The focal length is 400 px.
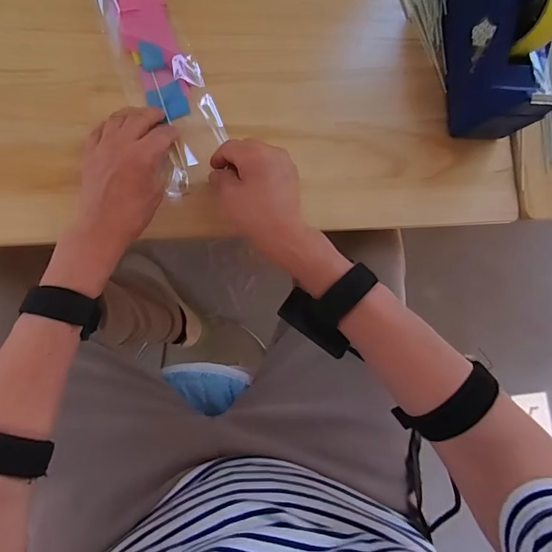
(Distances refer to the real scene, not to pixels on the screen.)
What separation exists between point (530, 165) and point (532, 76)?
132 mm

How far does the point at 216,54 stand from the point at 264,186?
0.269 meters

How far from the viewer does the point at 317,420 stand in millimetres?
442

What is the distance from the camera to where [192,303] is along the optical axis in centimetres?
92.4

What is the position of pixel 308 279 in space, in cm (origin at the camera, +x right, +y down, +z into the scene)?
(2.5, 0.1, 33.6)

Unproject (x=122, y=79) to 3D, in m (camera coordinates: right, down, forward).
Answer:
(-0.170, -0.218, 0.402)

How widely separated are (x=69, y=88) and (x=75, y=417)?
347 millimetres

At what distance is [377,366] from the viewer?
343 mm

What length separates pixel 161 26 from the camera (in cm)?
39.7

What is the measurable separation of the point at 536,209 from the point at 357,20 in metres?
0.323

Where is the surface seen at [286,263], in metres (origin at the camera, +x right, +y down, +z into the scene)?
(0.007, -0.013, 0.341)

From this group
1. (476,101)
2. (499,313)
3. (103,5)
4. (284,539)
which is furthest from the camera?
(499,313)

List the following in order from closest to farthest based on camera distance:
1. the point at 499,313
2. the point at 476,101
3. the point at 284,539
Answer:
the point at 284,539 < the point at 476,101 < the point at 499,313

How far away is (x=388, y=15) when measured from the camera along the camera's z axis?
0.483 meters

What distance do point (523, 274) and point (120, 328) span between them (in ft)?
3.271

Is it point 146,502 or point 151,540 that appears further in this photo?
point 146,502

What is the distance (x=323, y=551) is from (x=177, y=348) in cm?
60.8

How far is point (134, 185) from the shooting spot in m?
0.335

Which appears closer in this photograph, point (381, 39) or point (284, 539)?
point (284, 539)

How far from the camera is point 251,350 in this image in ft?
3.059

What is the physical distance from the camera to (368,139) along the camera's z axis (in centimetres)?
48.9

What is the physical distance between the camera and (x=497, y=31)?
1.380 feet

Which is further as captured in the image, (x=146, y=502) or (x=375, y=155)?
(x=375, y=155)
